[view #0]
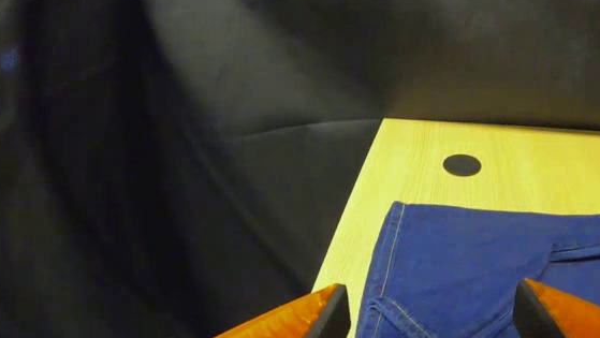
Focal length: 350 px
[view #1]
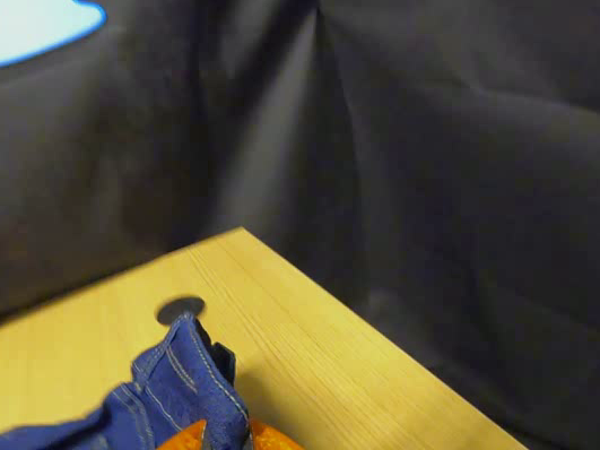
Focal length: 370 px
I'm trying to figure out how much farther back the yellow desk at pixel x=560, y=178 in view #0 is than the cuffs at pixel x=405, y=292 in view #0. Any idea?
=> 8.2 cm
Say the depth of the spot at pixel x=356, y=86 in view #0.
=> 53.3 cm
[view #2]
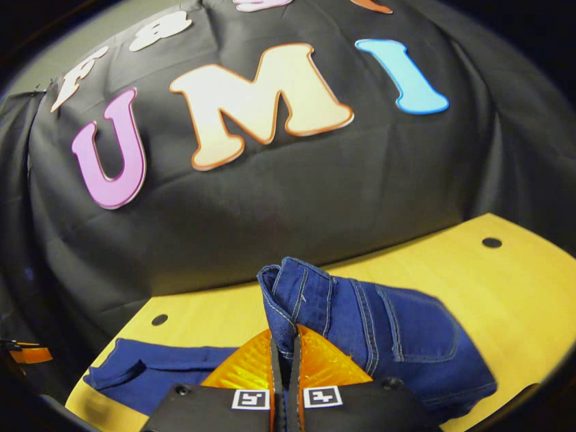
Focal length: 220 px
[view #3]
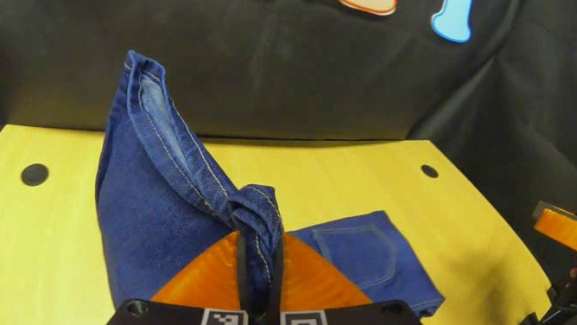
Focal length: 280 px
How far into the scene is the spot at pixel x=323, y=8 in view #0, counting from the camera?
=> 45.9 cm
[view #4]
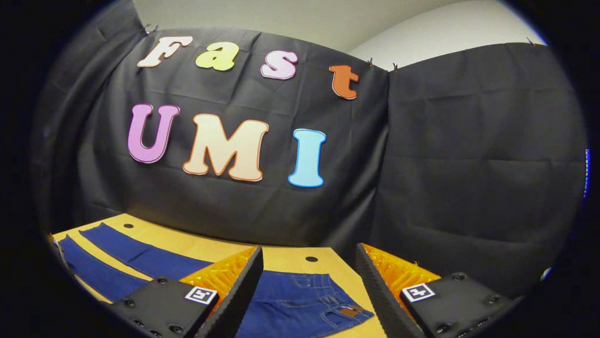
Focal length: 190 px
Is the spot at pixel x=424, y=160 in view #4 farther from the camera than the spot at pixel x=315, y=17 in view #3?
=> Yes
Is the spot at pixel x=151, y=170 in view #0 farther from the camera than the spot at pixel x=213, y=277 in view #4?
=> Yes
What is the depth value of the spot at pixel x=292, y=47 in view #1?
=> 54.0 cm
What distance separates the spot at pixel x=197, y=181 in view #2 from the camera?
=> 43.0 cm
